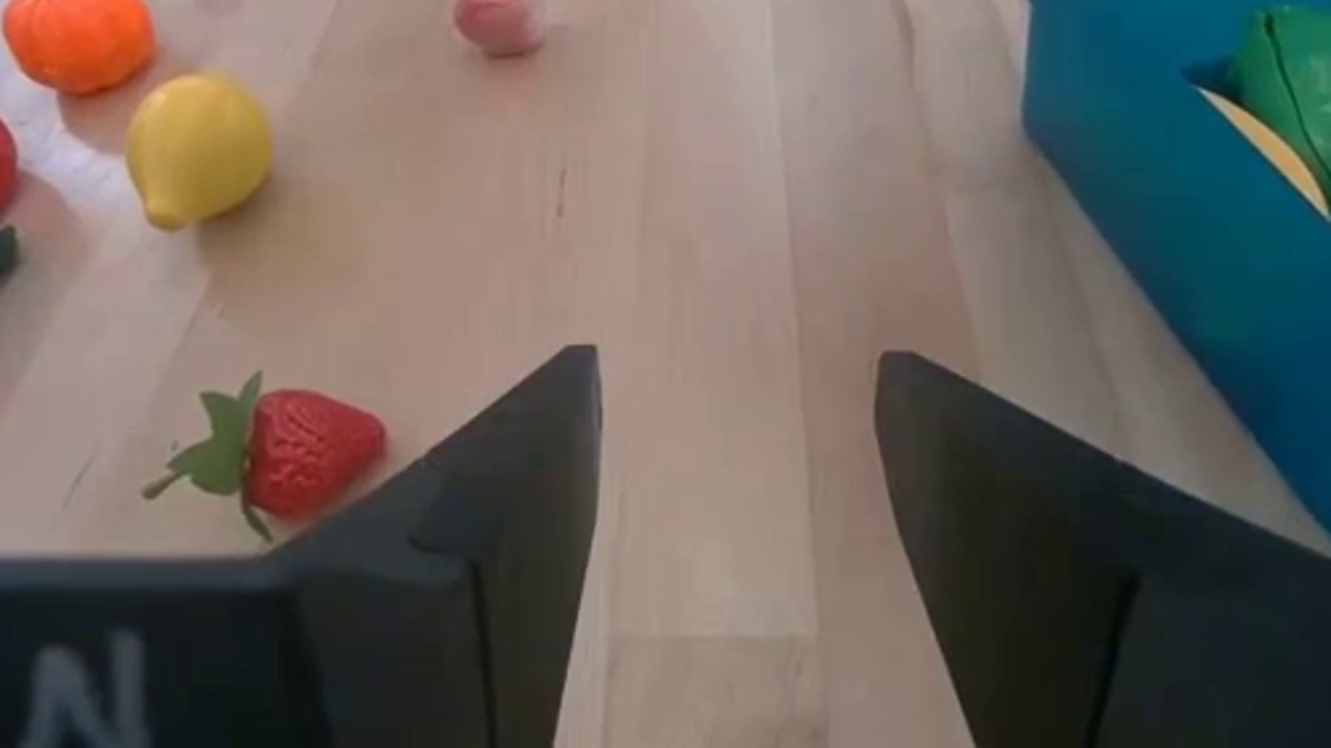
Going by the picture, should the lemon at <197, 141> be shifted left or right to make it more off-centre? left
Scanning this photo from bottom to top, which do you reach first, the small strawberry at <292, 444> or the lemon? the small strawberry
If a printer prints this photo starting from its top edge, which of the small strawberry at <292, 444> or the lemon gets printed first? the lemon
